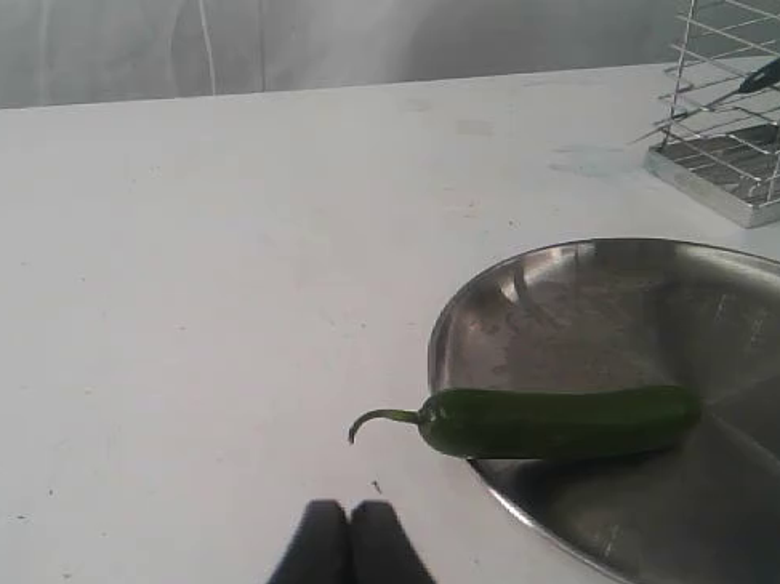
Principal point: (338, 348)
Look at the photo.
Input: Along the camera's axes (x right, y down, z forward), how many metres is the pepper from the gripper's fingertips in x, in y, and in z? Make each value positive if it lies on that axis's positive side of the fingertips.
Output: (0.088, -0.002, 0.202)
